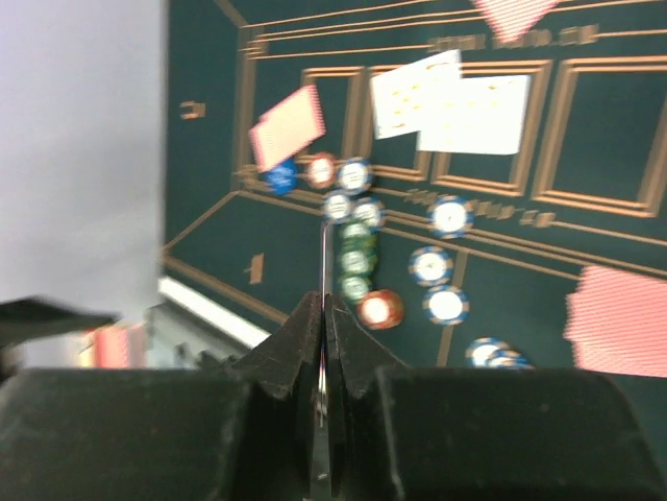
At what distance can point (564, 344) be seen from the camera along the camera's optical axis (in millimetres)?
334

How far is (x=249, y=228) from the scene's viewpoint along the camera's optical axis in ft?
1.912

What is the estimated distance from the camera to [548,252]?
33.5cm

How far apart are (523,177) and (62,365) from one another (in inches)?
30.58

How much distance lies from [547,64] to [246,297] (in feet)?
1.527

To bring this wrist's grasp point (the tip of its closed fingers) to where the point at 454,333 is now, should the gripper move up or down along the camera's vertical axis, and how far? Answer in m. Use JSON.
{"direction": "down", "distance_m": 0.063}

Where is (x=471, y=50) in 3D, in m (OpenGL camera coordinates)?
(0.123, 0.173, -0.355)

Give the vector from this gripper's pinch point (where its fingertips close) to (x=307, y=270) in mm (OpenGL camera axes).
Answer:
(-26, -9, -368)

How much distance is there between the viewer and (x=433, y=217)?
15.59 inches

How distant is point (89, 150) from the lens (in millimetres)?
661

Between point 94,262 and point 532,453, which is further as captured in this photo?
point 94,262

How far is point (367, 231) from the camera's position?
444mm

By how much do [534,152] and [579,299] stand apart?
0.123 m

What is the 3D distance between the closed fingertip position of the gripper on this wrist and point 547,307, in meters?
0.267

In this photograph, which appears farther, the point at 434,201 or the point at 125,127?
the point at 125,127

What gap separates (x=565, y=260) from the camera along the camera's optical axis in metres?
0.327

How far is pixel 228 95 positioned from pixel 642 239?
1.677 feet

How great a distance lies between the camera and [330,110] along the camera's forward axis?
0.464 meters

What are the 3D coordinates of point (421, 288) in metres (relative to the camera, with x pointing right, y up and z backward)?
(0.091, -0.040, -0.415)

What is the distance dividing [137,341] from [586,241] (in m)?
0.334

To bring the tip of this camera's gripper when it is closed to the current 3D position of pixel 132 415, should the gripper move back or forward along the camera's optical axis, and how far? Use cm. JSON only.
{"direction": "back", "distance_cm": 11.8}

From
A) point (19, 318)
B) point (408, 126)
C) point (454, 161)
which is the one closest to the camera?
point (19, 318)

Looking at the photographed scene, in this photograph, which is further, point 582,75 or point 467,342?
point 467,342

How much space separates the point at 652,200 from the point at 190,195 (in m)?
0.602

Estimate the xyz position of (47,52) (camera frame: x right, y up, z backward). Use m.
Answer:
(-0.415, 0.287, -0.594)

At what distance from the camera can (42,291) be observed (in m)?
0.659

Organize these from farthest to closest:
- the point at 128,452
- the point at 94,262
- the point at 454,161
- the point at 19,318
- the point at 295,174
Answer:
the point at 94,262, the point at 295,174, the point at 454,161, the point at 19,318, the point at 128,452
